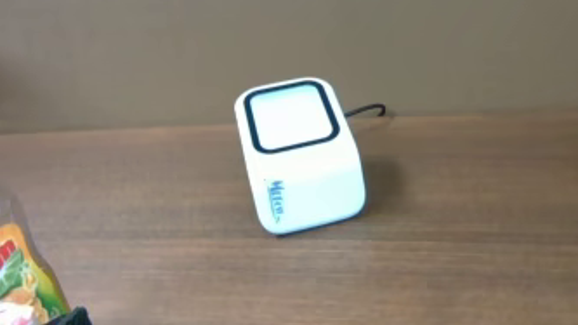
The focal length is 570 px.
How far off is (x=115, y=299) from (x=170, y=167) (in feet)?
0.672

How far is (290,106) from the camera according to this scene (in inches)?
19.33

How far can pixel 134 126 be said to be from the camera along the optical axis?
740 millimetres

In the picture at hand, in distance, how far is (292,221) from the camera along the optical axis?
457mm

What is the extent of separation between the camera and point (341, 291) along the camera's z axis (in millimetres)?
390

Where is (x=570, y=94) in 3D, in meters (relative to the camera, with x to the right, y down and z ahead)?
(0.299, -0.072, 0.562)

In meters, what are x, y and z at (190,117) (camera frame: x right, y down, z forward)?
(-0.117, -0.056, 0.709)

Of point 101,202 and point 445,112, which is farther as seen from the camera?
point 445,112

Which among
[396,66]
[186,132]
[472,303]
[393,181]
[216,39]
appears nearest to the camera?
[472,303]

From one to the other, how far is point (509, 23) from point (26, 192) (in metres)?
0.526

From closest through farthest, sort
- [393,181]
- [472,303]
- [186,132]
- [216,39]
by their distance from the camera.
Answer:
1. [472,303]
2. [393,181]
3. [216,39]
4. [186,132]

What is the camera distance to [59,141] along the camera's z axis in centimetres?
74.1

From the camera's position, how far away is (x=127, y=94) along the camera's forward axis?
0.717 metres

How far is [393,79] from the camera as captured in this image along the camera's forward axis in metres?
0.609

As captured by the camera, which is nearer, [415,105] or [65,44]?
[415,105]

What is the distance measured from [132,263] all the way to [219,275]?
81 millimetres

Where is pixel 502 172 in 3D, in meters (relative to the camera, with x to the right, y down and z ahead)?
(0.190, 0.009, 0.480)

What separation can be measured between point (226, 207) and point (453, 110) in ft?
0.893

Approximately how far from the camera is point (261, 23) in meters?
0.620

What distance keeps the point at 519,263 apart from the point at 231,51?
1.324 ft

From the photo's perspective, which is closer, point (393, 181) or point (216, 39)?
point (393, 181)

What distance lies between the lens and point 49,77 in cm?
73.6

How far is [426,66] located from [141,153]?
0.332 metres
